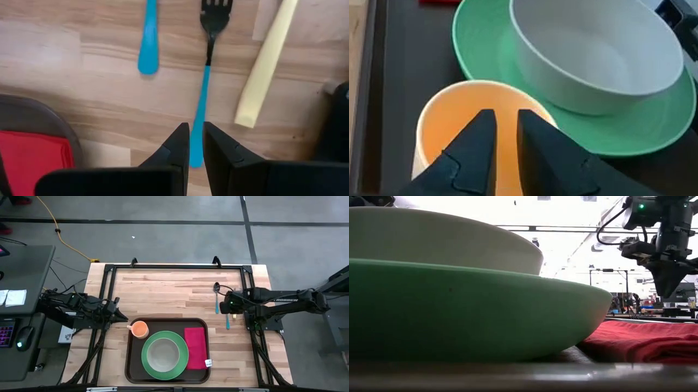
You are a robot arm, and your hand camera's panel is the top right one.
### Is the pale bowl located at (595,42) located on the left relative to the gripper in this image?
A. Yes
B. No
B

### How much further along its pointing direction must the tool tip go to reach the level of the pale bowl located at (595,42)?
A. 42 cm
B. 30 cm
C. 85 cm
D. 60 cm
B

